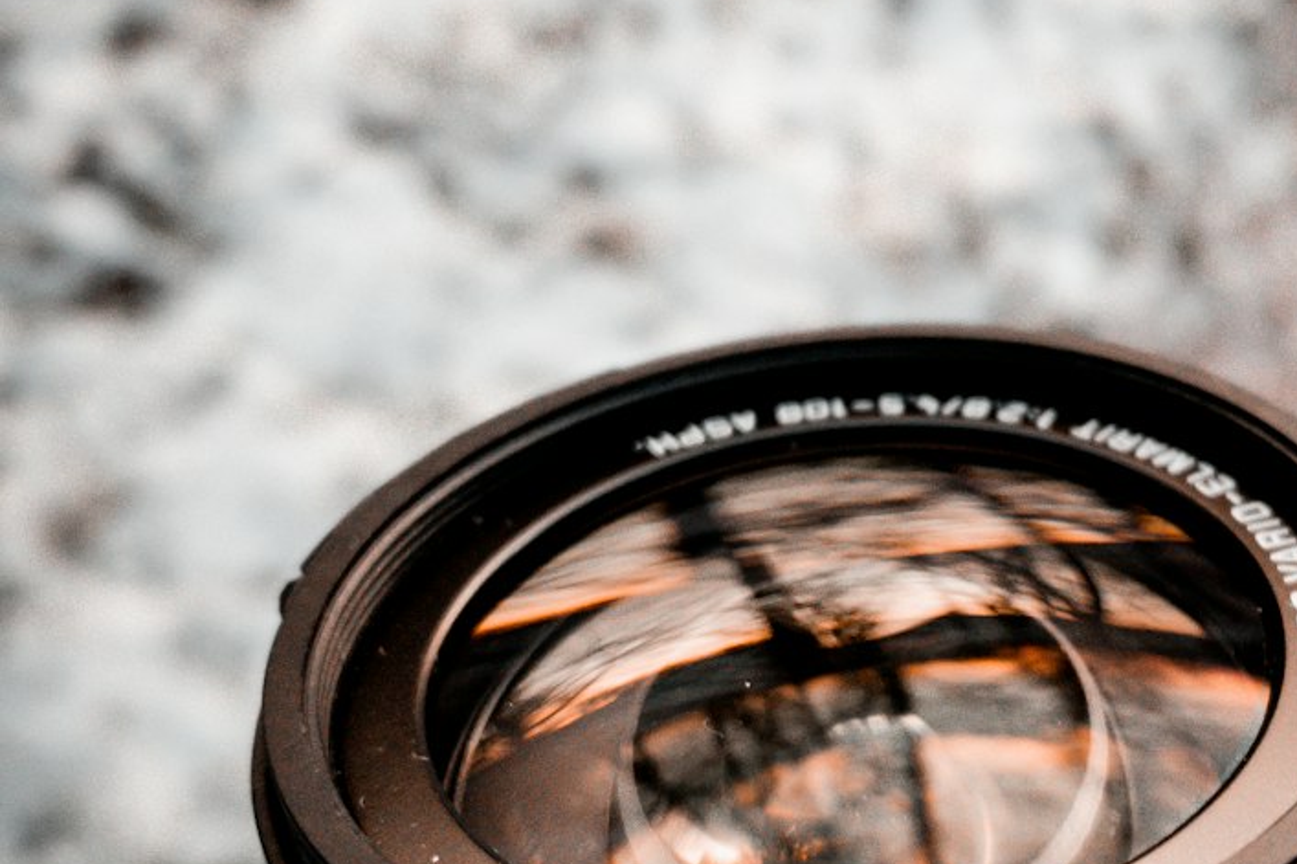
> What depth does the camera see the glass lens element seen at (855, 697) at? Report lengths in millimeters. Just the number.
167
